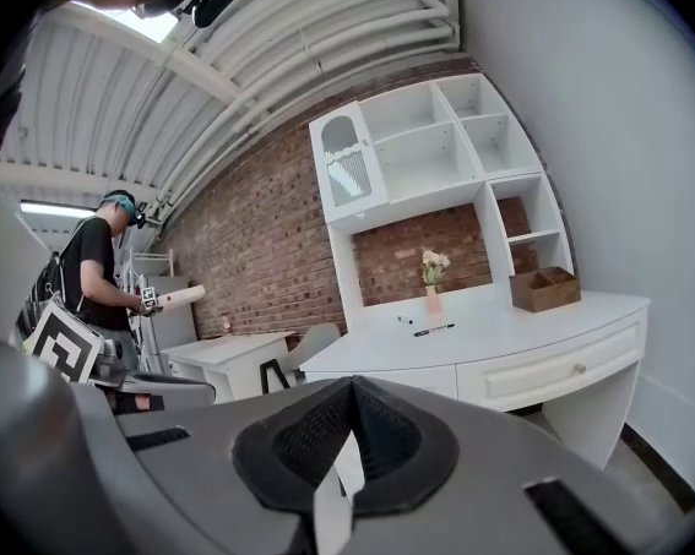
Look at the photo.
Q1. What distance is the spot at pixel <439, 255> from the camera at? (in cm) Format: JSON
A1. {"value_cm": 83.9}

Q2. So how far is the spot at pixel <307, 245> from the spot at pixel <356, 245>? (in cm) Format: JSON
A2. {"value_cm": 37.4}

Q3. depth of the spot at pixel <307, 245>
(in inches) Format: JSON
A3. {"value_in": 51.0}

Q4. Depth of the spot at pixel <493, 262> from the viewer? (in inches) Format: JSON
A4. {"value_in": 28.9}

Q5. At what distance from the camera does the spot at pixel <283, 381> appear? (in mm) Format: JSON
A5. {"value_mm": 1029}

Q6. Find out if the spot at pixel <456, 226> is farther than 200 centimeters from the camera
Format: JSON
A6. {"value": false}

